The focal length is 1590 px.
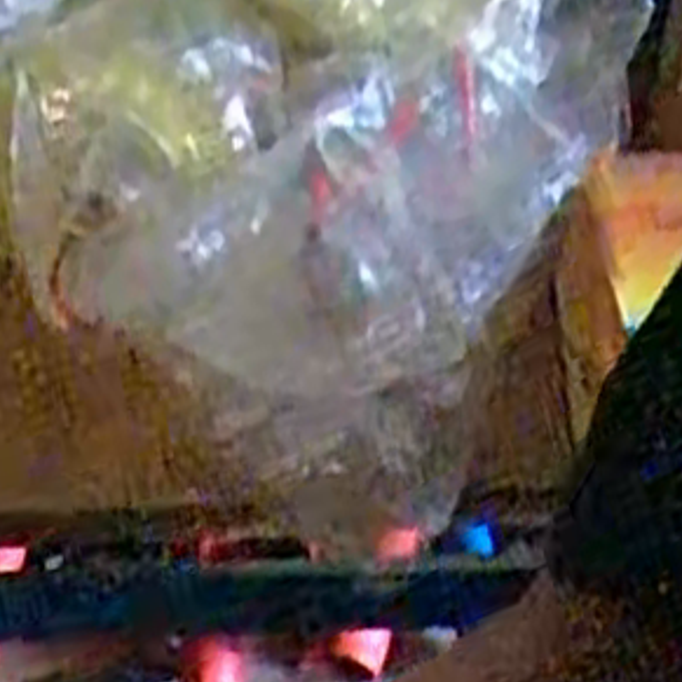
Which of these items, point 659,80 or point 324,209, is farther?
point 659,80

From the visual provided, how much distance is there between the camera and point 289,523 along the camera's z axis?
1.681ft

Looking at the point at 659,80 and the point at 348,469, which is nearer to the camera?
the point at 348,469

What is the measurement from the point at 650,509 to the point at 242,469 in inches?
6.46

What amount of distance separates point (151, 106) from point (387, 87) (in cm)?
7.6

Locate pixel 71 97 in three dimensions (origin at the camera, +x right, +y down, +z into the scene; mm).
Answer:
(-86, -77, 516)

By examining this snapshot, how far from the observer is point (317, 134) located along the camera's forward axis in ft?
1.659

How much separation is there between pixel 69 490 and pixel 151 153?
0.114m

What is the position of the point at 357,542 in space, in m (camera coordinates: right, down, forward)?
(0.005, 0.066, 0.521)

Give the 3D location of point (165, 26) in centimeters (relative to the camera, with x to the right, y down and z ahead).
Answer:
(-5.7, -10.1, 52.4)

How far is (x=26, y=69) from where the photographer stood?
1.686ft

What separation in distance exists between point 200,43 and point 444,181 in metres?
0.090

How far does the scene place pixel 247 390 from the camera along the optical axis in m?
0.484

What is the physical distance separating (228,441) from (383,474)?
53mm

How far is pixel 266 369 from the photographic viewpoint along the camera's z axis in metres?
0.481

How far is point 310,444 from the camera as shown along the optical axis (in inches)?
19.57

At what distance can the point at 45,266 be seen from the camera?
1.686 feet

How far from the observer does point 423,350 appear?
0.501 metres

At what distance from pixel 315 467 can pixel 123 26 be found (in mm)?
154

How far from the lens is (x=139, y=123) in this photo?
20.48 inches
